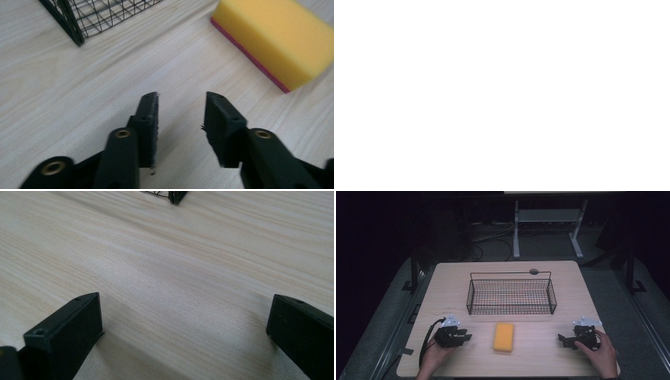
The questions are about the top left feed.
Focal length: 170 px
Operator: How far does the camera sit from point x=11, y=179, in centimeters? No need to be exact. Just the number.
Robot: 11
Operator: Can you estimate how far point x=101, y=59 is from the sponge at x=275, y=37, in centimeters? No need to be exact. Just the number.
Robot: 16
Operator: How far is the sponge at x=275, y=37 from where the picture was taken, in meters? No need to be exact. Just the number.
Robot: 0.15
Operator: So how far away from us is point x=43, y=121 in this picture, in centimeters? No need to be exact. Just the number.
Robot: 13
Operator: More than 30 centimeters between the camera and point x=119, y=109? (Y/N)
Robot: N
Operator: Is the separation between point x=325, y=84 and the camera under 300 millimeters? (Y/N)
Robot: Y
